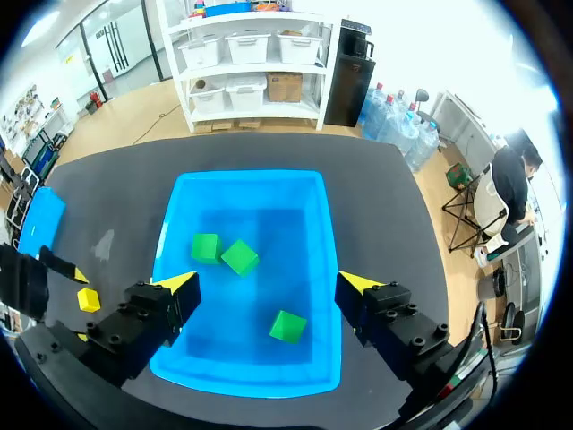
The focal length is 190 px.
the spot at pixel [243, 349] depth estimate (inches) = 6.7
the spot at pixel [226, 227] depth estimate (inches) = 9.7
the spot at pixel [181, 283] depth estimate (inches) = 3.8
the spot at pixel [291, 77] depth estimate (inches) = 47.2
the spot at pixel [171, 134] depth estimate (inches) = 57.4
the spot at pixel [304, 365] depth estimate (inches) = 6.2
